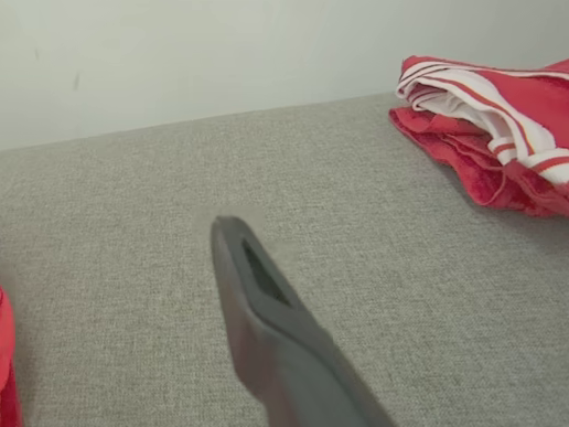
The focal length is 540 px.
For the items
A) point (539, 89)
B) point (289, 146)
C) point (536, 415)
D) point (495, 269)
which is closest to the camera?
point (536, 415)

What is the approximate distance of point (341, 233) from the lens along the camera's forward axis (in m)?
0.277

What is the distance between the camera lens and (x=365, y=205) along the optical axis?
29.7 centimetres

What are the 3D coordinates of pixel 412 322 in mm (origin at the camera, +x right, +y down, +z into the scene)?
(48, 42, 230)

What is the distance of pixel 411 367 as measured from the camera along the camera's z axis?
8.36 inches

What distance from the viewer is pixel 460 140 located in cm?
32.6

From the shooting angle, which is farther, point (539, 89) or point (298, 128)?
point (298, 128)

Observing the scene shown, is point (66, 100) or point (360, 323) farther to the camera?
point (66, 100)

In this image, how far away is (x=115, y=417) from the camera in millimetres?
190

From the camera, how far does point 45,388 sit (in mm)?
197

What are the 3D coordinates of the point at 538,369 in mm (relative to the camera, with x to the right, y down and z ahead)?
(85, 54, 214)

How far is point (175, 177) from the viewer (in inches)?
13.09

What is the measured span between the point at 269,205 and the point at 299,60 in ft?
1.004

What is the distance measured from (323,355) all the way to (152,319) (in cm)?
16.0

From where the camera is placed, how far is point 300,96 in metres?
0.583

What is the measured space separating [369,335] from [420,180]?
4.66 inches

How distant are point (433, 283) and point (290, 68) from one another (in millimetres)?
368

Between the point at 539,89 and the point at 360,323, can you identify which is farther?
the point at 539,89

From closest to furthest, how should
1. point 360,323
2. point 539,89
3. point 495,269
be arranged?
point 360,323, point 495,269, point 539,89

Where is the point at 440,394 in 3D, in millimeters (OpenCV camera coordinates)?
(51, 62, 204)

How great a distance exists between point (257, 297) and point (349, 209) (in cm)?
20.9

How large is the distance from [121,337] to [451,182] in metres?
0.190

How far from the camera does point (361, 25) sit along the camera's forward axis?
0.558m
